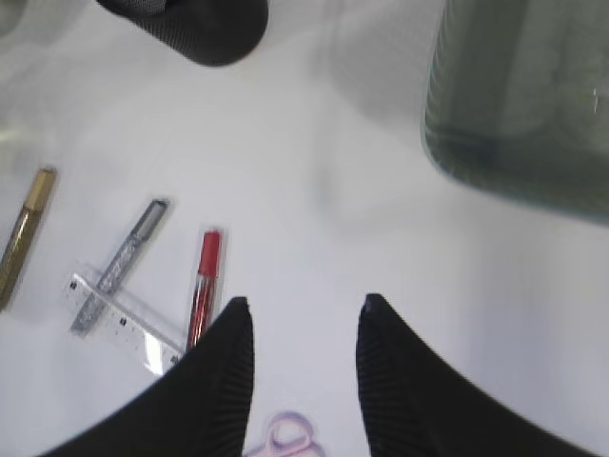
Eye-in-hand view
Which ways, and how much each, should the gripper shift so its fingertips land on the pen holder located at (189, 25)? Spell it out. Left by three inches, up by two inches, forward by eight inches
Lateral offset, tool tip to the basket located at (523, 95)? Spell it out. Right by six inches
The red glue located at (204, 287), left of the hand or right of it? Left
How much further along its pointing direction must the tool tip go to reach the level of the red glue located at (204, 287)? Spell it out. Eight inches
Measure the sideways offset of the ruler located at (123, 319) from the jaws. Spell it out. Left by five inches
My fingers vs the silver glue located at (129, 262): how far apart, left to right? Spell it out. Left by five inches
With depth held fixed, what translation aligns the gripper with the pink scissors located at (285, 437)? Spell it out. Left by zero inches, down by nine inches
